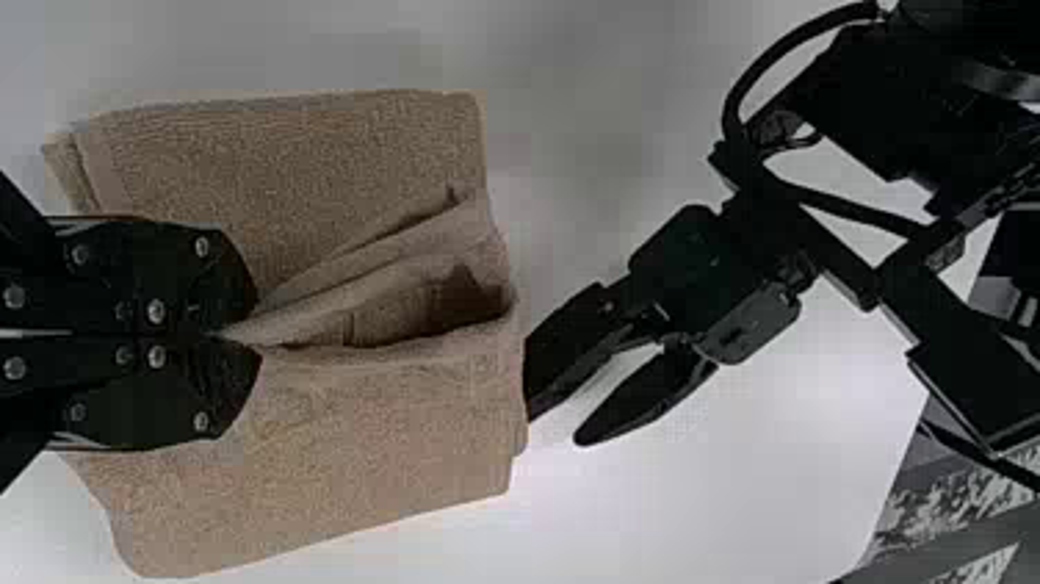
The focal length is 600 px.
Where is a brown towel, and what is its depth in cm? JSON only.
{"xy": [338, 178], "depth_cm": 27.2}
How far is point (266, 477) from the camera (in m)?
0.298
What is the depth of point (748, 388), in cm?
47.2
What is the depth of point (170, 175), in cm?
24.6
